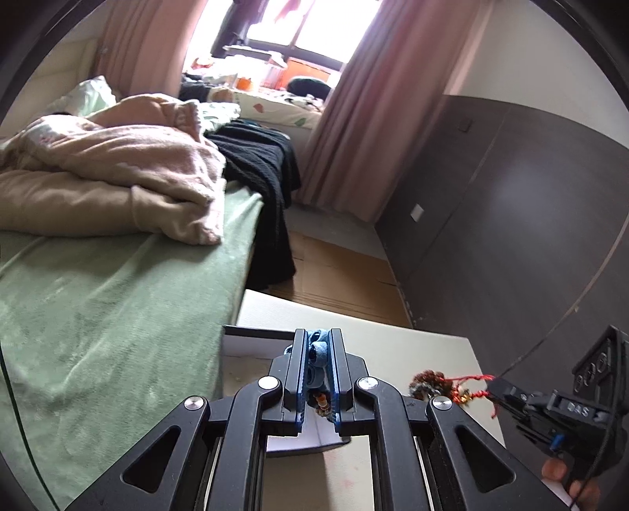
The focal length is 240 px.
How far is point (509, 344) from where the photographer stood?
56.7cm

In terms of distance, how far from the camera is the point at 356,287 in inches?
46.08

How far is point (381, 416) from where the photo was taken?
0.206 feet

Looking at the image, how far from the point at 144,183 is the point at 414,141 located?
60.92 inches

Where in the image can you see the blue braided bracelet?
[317,351]

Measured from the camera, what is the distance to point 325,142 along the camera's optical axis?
131.3 centimetres

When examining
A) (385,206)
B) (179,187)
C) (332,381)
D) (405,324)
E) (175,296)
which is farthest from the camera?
(385,206)

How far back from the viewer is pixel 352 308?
1.050 metres

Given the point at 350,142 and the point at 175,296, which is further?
the point at 350,142

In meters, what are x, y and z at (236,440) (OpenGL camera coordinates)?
(-0.022, -0.045, -0.052)

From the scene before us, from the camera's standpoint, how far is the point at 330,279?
114.6cm

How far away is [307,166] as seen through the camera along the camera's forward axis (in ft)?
4.673

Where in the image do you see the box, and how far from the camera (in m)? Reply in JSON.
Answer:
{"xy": [252, 340], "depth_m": 0.221}

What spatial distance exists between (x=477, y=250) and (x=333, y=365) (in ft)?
3.192

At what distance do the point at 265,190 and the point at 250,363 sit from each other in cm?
47.4

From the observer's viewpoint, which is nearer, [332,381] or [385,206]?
[332,381]

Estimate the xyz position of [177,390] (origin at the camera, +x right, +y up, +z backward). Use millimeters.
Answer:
(-137, -116, -191)

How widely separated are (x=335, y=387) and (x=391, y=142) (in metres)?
1.585

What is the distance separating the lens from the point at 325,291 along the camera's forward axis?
42.11 inches
